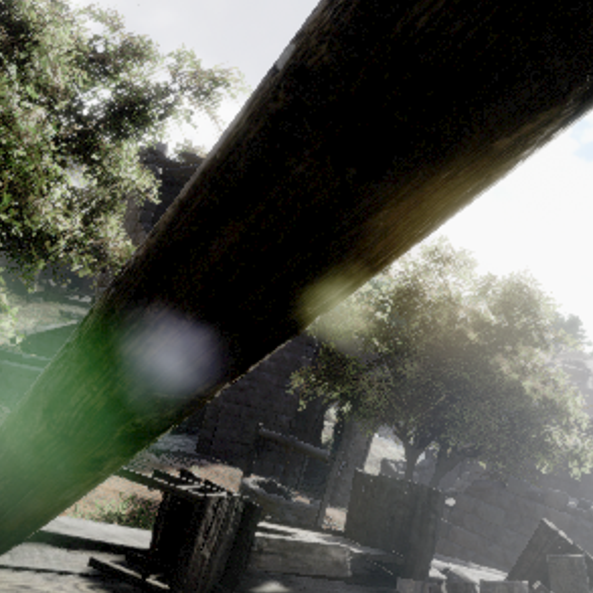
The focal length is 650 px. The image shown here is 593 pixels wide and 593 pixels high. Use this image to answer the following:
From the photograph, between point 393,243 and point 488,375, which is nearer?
point 393,243

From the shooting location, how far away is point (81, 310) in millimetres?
52087

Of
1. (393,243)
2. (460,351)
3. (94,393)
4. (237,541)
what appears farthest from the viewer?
(460,351)

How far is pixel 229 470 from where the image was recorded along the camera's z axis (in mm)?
16923

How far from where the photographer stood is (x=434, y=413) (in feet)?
51.4

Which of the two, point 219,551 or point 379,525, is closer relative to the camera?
point 219,551

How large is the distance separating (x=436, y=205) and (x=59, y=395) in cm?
128

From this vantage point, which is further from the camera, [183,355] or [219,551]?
[219,551]

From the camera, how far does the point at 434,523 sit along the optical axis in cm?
537

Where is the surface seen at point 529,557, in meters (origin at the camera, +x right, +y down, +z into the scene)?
(1.78, 2.02, 4.95)

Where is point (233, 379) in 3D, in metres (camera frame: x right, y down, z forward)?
(-0.17, 0.23, 1.71)

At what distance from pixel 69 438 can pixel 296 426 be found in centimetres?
2208

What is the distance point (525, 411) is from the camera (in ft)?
50.0

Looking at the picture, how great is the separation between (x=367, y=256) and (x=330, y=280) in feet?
0.32

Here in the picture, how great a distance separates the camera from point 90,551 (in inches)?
163

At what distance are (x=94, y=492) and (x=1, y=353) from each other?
11327mm

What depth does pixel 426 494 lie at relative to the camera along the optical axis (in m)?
5.52

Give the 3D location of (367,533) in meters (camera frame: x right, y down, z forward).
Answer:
(0.65, 2.21, 5.93)

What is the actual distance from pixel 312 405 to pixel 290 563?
19890mm

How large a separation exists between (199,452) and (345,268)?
65.2 ft

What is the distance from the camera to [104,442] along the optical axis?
76.8 inches

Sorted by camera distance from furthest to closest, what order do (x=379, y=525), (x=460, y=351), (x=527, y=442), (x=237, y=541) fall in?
(x=527, y=442), (x=460, y=351), (x=379, y=525), (x=237, y=541)

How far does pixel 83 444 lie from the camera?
1.95 meters
